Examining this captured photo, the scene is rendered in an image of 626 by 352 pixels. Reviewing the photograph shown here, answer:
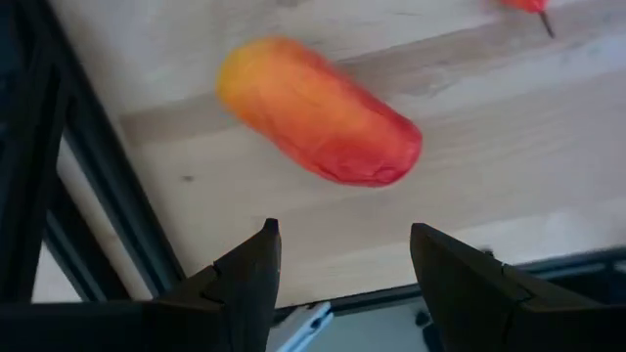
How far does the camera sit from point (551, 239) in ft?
0.785

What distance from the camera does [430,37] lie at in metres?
0.182

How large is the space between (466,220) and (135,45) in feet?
0.798

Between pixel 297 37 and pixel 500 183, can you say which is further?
pixel 500 183

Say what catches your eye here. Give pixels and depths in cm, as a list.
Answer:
- long red-orange fruit (318, 110): 14.8 cm

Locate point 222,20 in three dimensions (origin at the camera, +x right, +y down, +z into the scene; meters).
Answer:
(-0.052, -0.089, 0.175)

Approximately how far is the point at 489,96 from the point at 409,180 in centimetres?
7.2

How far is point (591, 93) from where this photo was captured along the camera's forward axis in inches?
7.79

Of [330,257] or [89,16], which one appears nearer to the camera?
[89,16]

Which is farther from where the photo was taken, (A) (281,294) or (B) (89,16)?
(A) (281,294)

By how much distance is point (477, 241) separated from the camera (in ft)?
0.780

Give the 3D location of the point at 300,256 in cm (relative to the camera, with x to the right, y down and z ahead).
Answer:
(-1.1, 5.8, 23.7)

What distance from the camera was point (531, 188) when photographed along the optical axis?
0.222 metres

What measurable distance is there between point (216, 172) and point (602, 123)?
10.05 inches

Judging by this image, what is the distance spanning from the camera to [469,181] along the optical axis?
0.219 meters

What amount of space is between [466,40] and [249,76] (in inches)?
5.04

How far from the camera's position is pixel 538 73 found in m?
0.192

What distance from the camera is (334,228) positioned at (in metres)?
0.229
